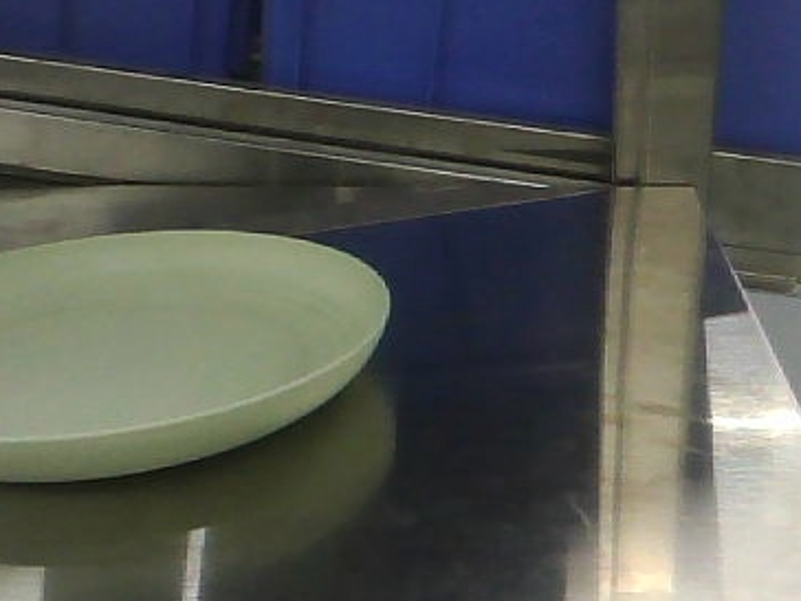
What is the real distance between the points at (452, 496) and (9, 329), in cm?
25.3
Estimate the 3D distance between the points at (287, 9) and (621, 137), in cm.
26.6
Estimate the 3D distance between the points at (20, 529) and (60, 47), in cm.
61.1
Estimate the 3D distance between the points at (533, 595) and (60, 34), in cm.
72.5
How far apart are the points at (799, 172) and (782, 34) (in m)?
0.10
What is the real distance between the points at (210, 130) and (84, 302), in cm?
29.4
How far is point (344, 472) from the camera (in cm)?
41.7
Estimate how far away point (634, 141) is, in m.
0.73
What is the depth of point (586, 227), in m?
0.83
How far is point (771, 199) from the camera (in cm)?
78.3
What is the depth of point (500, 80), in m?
0.80
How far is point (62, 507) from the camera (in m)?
0.38
